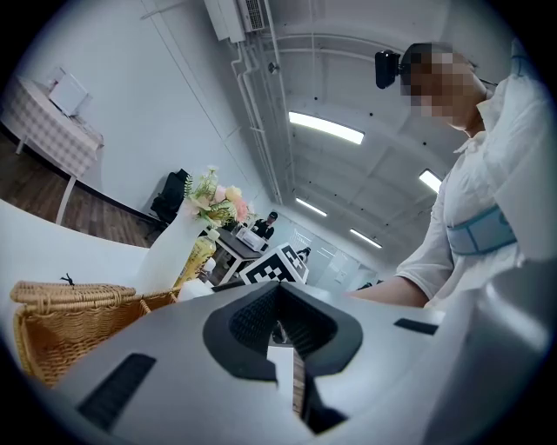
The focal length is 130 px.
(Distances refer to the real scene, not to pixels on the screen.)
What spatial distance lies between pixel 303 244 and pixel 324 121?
407.2 cm

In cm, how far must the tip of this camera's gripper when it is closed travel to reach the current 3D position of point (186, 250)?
25.7

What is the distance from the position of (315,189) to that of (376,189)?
2.199m

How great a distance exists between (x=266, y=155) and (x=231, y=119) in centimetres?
116.4

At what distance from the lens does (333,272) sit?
437.8cm

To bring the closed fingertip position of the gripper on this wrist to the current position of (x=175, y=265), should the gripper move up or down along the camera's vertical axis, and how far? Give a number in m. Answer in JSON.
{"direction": "down", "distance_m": 0.049}

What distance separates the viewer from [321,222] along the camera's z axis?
5.128 meters

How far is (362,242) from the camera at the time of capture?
4.607 metres

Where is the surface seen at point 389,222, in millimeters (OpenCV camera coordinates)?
(3645, 85, 3538)

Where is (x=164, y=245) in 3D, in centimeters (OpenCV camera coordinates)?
(-23.3, 5.4, 22.1)

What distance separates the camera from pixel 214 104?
5.758ft

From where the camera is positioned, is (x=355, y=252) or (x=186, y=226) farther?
(x=355, y=252)

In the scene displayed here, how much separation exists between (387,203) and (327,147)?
2313mm

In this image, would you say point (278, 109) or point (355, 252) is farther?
point (355, 252)

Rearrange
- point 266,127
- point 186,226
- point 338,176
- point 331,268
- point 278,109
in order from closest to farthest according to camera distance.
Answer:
point 186,226
point 278,109
point 266,127
point 338,176
point 331,268

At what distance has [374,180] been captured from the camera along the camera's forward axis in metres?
2.794

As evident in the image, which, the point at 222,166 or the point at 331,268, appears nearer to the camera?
the point at 222,166

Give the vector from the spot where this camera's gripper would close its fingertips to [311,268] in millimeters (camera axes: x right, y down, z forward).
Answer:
(1201, 1708, 4396)

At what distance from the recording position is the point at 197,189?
24.4 centimetres

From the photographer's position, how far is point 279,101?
2213 mm

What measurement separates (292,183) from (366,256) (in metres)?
3.952

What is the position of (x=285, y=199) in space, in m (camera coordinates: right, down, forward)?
(0.358, -0.867, 5.618)

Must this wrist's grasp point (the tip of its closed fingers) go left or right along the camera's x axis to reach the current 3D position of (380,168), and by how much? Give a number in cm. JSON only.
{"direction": "right", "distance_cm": 230.4}

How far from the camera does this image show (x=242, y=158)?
316.2 cm

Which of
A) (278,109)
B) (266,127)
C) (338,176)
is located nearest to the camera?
(278,109)

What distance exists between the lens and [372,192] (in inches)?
124.03

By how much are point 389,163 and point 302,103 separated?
2.219 m
